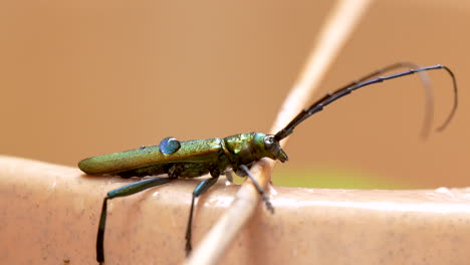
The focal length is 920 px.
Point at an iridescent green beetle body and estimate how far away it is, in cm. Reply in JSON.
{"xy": [187, 157], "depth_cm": 11.7}
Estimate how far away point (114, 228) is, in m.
0.10
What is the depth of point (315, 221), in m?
0.10
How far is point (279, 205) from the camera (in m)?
0.10
